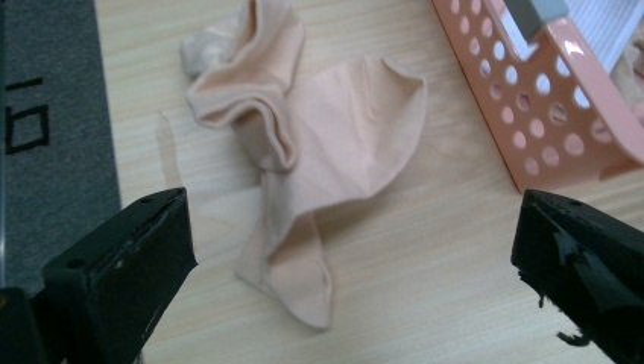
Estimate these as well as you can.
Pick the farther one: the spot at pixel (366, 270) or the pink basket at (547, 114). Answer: The spot at pixel (366, 270).
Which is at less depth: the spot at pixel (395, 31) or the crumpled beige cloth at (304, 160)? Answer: The crumpled beige cloth at (304, 160).
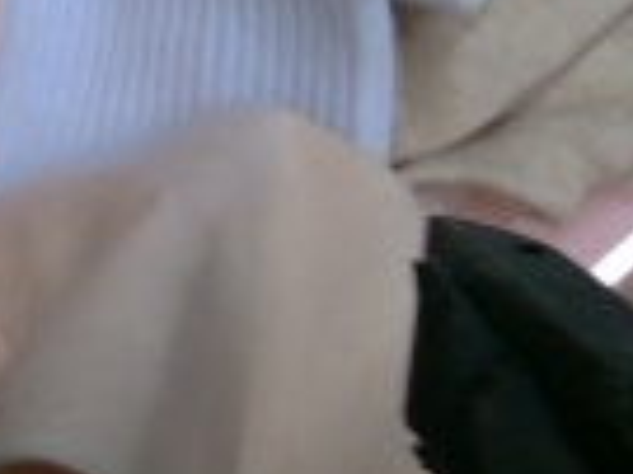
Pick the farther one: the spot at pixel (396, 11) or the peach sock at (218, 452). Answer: The spot at pixel (396, 11).
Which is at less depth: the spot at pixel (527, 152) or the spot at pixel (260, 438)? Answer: The spot at pixel (260, 438).
